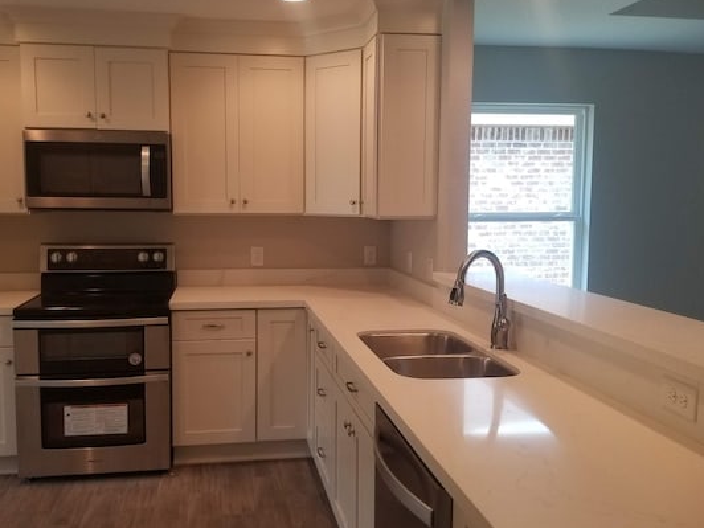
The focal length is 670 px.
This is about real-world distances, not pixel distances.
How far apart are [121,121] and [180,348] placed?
4.04 ft

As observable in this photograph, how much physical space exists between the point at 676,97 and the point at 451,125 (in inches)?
96.0

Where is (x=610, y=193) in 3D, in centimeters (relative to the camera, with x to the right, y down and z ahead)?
(178, -48, 467)

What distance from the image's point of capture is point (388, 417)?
5.92 ft

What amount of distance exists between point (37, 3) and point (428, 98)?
1.94m

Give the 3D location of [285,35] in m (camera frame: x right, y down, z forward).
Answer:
(-0.36, -1.25, 3.64)

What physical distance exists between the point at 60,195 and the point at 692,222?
4.15 meters

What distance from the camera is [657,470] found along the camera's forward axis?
135cm

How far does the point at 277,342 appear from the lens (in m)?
3.49

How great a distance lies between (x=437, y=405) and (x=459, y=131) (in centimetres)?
173

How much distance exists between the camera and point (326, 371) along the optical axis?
2906mm

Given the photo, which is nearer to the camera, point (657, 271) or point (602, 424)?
point (602, 424)

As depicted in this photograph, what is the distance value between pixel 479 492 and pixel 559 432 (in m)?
0.42

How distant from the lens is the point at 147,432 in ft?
10.9

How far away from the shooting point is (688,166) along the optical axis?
4.76 metres

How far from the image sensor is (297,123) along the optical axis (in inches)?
148

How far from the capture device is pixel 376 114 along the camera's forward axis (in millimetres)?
3206

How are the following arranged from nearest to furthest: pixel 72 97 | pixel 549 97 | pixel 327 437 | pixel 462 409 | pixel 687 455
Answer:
pixel 687 455 < pixel 462 409 < pixel 327 437 < pixel 72 97 < pixel 549 97

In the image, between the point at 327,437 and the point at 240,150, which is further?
the point at 240,150

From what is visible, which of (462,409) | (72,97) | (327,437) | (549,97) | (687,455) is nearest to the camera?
(687,455)

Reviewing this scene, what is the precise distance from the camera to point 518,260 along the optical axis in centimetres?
475

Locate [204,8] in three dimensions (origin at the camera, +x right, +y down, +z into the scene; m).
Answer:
(-0.73, -1.27, 3.31)

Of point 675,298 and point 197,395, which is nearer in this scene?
point 197,395
